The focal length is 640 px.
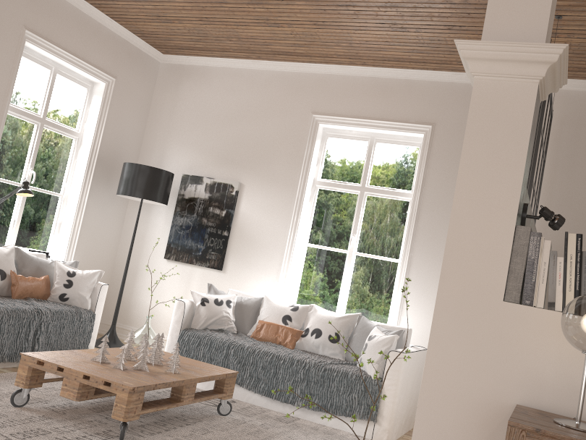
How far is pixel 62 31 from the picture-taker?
19.0 ft

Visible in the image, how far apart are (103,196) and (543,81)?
5193 millimetres

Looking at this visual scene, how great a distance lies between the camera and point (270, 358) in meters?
4.85

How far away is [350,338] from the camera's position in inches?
207

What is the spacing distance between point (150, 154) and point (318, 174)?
1.93 m

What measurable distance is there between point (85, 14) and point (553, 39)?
4.14 metres

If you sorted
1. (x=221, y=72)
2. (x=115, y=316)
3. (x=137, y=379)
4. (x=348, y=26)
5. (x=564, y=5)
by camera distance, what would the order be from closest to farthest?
1. (x=137, y=379)
2. (x=564, y=5)
3. (x=348, y=26)
4. (x=115, y=316)
5. (x=221, y=72)

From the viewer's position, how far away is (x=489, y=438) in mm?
2179

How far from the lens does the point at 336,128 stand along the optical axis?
20.9 ft

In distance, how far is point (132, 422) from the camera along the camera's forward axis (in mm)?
3760

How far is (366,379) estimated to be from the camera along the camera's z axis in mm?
4571

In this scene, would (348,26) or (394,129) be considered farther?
(394,129)

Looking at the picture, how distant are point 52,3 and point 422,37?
3.23 metres

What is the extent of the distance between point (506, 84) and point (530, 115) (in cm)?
15

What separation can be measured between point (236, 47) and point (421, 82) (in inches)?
72.7

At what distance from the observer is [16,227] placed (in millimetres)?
5895

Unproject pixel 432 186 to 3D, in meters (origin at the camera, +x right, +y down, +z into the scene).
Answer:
(1.26, -0.30, 5.77)

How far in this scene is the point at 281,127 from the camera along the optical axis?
254 inches

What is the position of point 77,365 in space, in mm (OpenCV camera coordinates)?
(-1195, 802, 3598)

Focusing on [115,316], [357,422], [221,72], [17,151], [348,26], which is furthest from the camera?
[221,72]

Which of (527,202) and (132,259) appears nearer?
(527,202)

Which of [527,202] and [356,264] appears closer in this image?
[527,202]

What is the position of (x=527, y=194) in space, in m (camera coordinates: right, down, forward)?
(0.94, -0.10, 2.54)
